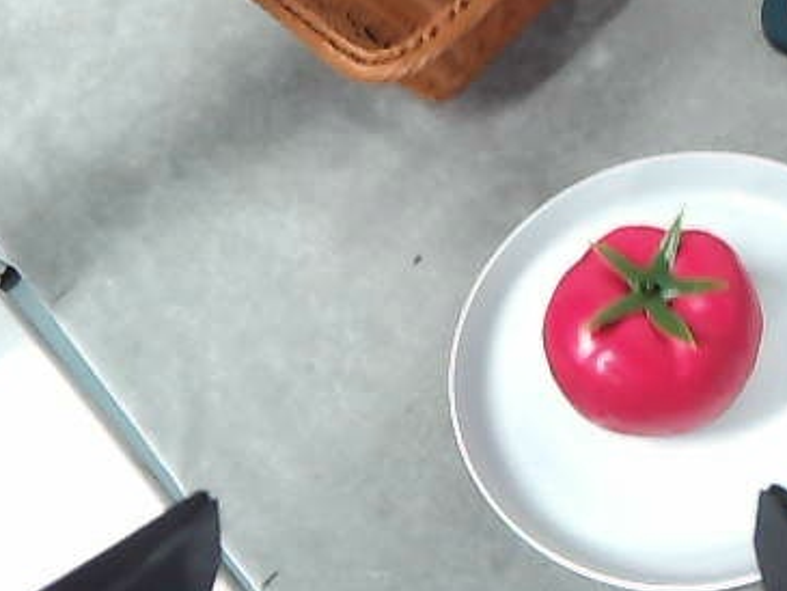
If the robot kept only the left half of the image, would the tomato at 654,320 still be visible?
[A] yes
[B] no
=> B
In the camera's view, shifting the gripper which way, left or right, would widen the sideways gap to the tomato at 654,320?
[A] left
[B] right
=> A
